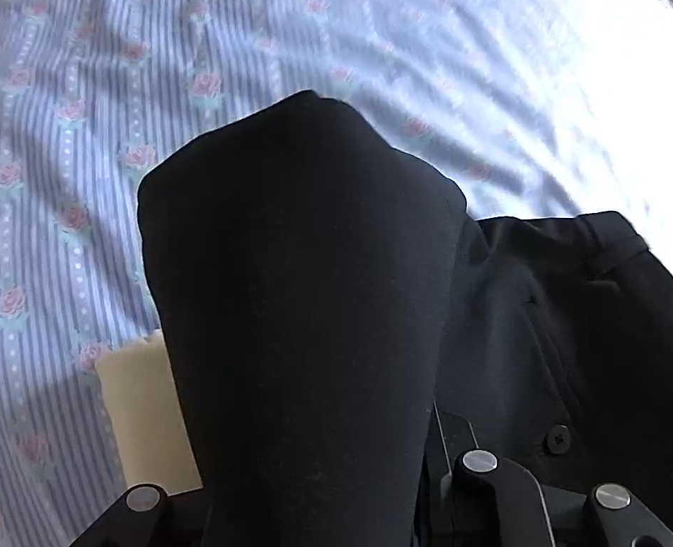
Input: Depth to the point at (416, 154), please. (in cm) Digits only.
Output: 35.2
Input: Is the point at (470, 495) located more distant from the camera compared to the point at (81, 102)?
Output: nope
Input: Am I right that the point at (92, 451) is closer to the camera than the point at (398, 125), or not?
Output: yep
